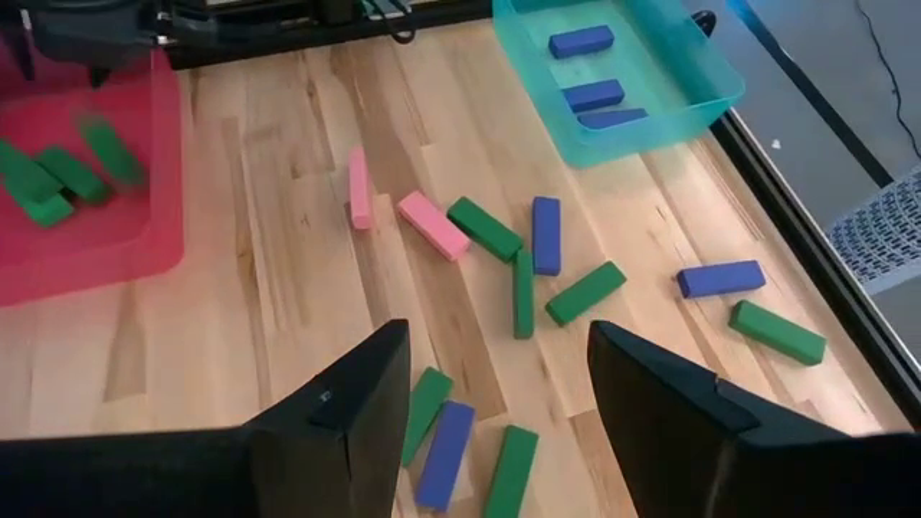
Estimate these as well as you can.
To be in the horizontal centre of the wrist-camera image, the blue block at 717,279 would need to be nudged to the left.
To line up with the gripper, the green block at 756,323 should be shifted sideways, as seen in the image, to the left.
